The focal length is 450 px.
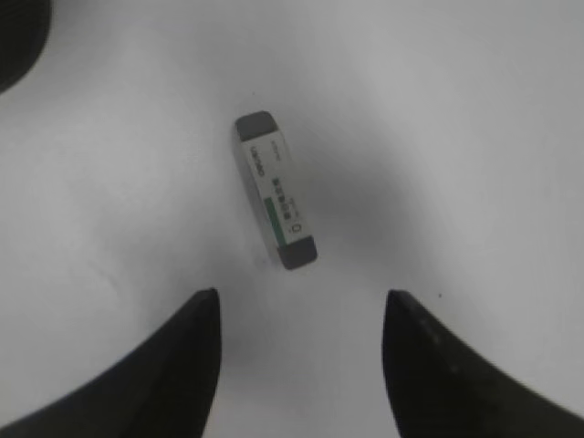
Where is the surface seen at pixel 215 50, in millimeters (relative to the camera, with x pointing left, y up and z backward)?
(30, 61, -179)

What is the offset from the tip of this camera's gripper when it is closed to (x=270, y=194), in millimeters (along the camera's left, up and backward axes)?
(11, 35, -59)

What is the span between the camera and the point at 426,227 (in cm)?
20.4

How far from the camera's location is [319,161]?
191mm

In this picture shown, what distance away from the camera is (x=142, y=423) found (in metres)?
0.07

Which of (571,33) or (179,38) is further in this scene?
(571,33)

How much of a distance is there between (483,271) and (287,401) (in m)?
0.11

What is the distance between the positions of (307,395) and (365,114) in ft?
0.42

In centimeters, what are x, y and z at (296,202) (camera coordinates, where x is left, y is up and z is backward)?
(-0.2, 0.1, -18.5)

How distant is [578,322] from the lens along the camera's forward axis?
0.22 meters

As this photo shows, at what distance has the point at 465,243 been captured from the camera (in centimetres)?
20.8

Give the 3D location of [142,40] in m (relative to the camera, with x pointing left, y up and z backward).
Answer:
(0.057, 0.063, -0.174)

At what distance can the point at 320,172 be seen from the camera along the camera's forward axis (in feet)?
0.63

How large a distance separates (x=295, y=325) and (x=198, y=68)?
0.378 ft

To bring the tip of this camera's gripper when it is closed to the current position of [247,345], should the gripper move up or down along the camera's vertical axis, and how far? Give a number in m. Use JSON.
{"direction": "down", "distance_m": 0.030}

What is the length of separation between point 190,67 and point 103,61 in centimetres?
3.2

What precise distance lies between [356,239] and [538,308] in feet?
0.33

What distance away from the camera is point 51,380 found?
181 mm

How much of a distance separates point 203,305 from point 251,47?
0.377 ft

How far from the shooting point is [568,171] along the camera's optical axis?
0.699 ft

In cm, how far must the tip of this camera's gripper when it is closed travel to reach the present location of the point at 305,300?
7.7

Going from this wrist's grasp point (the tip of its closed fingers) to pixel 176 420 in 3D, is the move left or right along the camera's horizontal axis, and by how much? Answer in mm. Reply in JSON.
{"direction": "left", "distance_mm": 23}

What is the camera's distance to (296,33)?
18.4 cm

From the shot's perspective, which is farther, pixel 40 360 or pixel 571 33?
pixel 571 33
